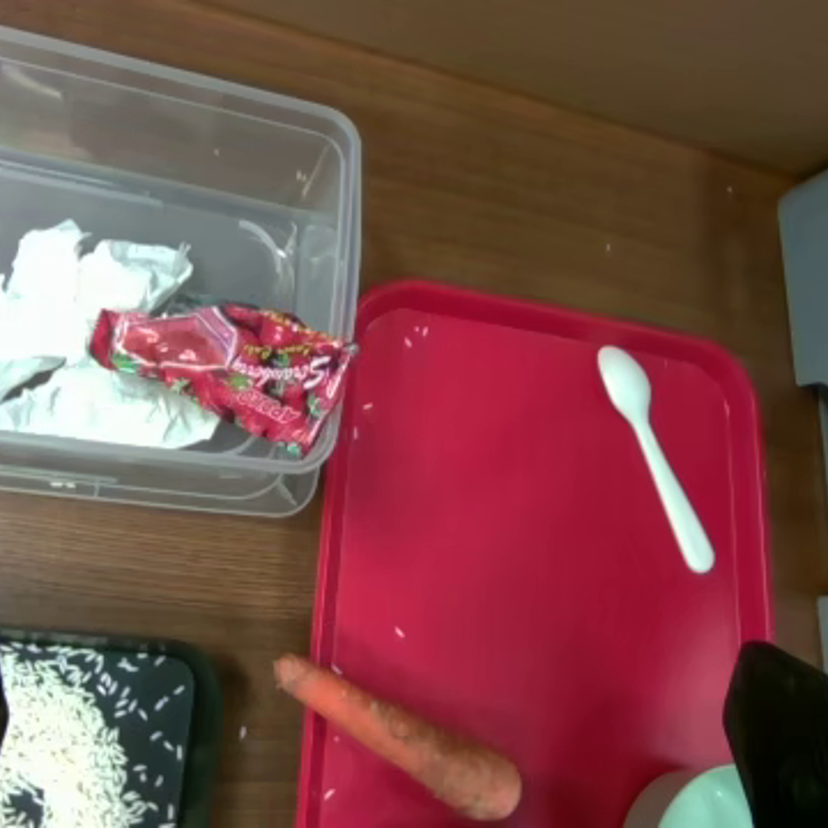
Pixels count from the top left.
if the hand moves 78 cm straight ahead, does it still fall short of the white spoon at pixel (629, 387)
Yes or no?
no
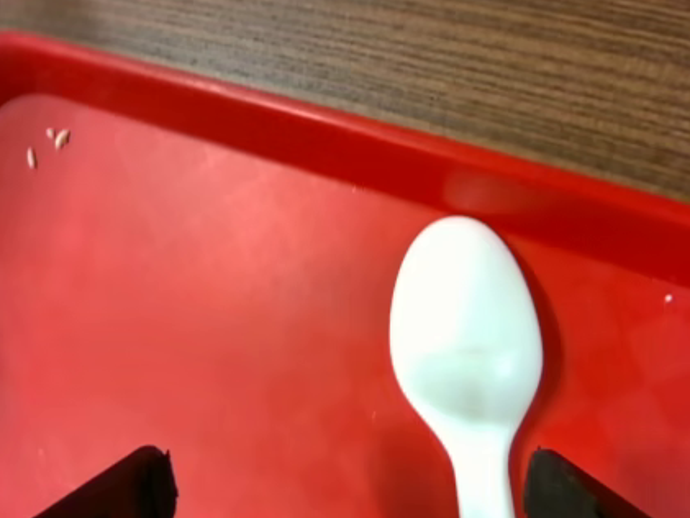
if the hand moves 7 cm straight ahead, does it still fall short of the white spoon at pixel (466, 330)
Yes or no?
no
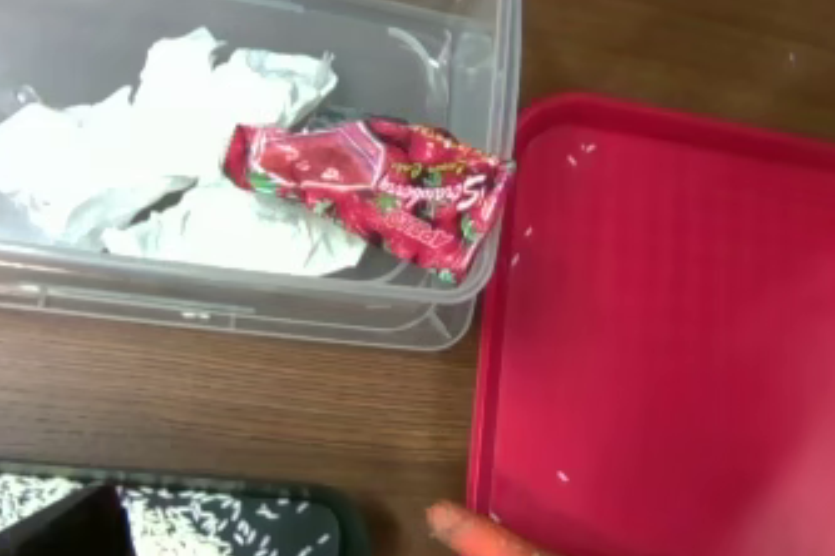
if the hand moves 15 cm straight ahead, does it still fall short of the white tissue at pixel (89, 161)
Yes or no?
yes
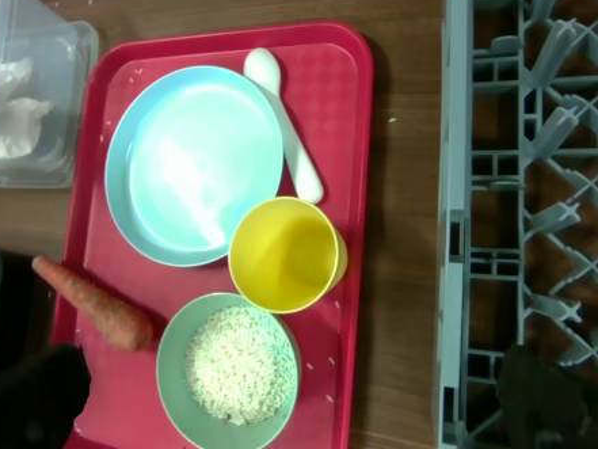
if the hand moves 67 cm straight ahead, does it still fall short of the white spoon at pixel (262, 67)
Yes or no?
no
